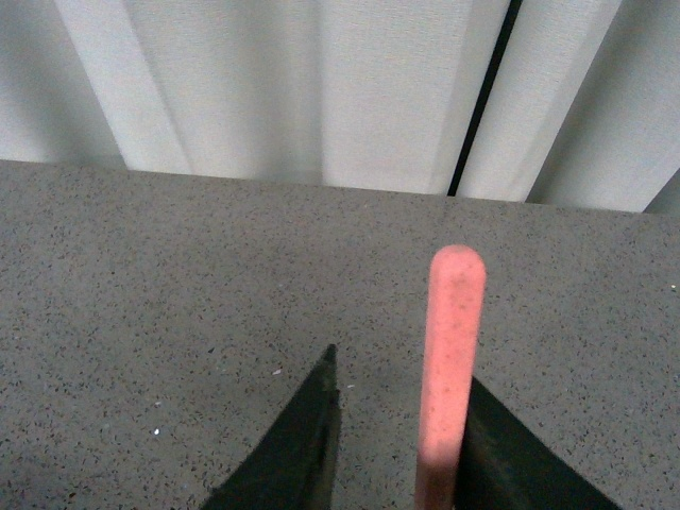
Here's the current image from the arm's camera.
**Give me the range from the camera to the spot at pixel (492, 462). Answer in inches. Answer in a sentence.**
The spot at pixel (492, 462) lies at roughly 2.6in from the camera.

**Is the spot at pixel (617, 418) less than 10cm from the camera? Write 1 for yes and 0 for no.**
0

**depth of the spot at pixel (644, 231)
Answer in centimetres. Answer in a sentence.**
Seen from the camera, the spot at pixel (644, 231) lies at a depth of 36.6cm.

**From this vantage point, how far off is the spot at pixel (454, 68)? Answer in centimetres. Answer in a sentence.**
The depth of the spot at pixel (454, 68) is 28.8cm.

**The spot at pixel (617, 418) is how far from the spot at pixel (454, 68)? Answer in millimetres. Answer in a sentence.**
The vector from the spot at pixel (454, 68) to the spot at pixel (617, 418) has a length of 248mm.

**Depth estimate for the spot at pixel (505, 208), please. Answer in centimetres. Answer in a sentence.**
In camera coordinates, the spot at pixel (505, 208) has a depth of 37.7cm.

